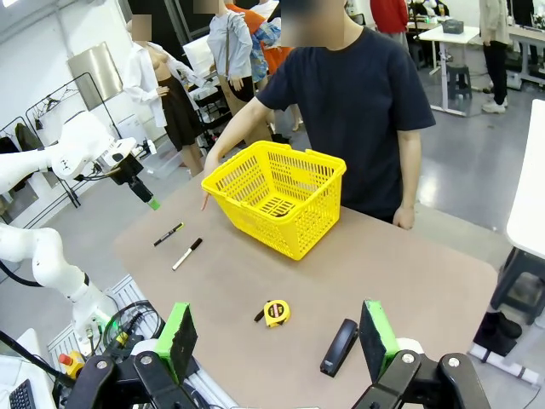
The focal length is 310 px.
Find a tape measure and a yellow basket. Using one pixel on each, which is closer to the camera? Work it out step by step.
Tape measure: pixel (277, 313), depth ~ 68.4 cm
Yellow basket: pixel (278, 192), depth ~ 103.2 cm
Comparison: 68.4 < 103.2
Closer: tape measure
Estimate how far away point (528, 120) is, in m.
2.48
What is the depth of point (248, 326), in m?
0.70
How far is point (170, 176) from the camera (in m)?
3.39
